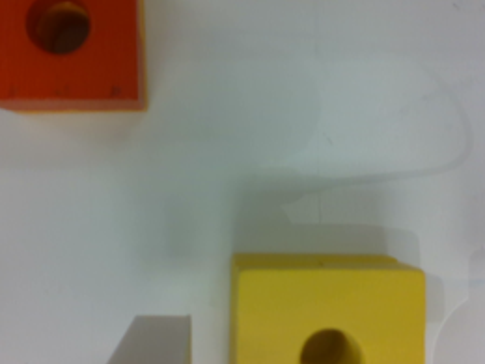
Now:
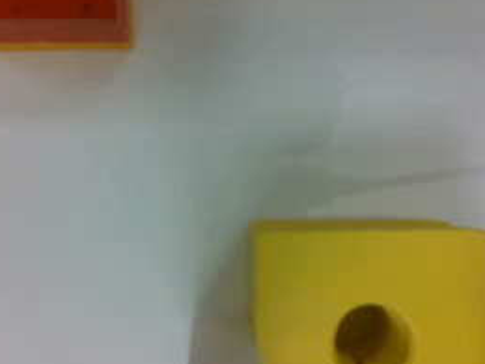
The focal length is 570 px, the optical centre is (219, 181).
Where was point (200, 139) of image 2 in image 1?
[205, 186]
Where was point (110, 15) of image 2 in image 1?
[133, 96]
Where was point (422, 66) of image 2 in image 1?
[395, 123]
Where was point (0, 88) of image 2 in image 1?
[35, 144]
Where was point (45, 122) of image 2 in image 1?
[73, 173]
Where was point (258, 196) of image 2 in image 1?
[255, 235]
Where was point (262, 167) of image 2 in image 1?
[258, 210]
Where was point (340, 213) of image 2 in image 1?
[325, 249]
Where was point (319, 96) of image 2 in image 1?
[307, 149]
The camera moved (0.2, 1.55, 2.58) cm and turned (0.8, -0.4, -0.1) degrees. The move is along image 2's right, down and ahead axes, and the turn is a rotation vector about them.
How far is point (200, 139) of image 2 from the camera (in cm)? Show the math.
Match in image 1: (205, 186)
Lens distortion: small
With the camera's turn undone = (205, 186) rotated by (-0.8, 0.4, 0.1) degrees = (209, 194)
Shift in y = 194 - 139 = 55 px
Pixels from centre = 194 - 181 = 13 px
Depth = (focal length * move down - pixels from centre * move ahead) / shift = (570 * 1.55 - 13 * 2.58) / 55 = (883.5 - 33.54) / 55 = 849.96 / 55 = 15.5 cm
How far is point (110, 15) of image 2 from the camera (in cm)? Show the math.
Match in image 1: (133, 96)
Lens distortion: small
With the camera's turn undone = (133, 96) rotated by (-0.8, 0.4, 0.1) degrees = (137, 104)
Shift in y = 104 - 15 = 89 px
Pixels from centre = 104 - 181 = -77 px
Depth = (focal length * move down - pixels from centre * move ahead) / shift = (570 * 1.55 - (-77) * 2.58) / 89 = (883.5 - (-198.66)) / 89 = 1082.16 / 89 = 12.2 cm
